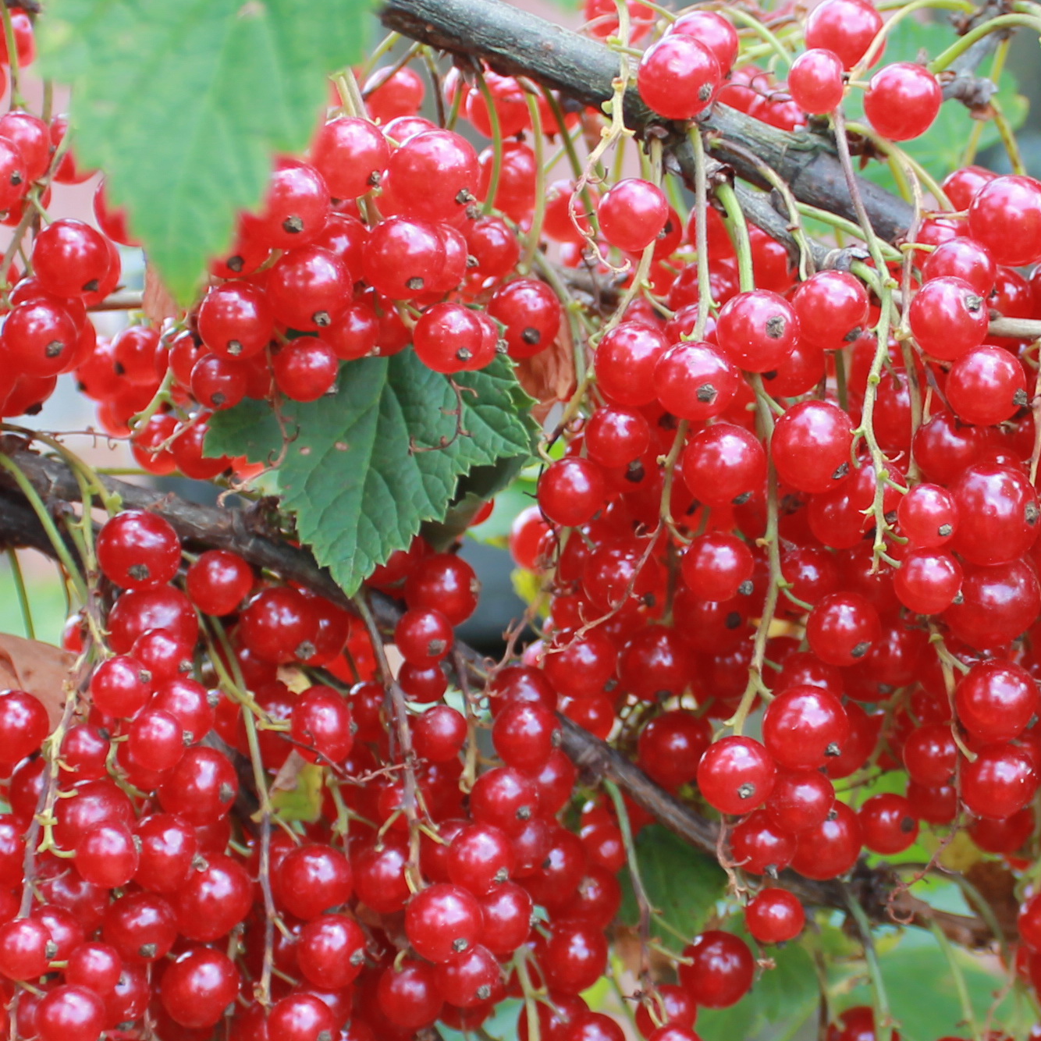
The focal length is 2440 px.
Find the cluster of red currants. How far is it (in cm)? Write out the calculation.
Position in the image: (332, 271)
Edges: (1, 354), (538, 175)
Size in pixels = sqrt((538 - 1)^2 + (354 - 175)^2) = 566 px
Real size: about 6.6 cm
Depth = focal length * real size / size in pixels = 2440 * 6.6 / 566 = 28.5 cm
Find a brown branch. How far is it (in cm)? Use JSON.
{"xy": [599, 83], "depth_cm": 28.6}
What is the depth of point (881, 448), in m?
0.28
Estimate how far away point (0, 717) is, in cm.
28.6
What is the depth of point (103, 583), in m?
0.30
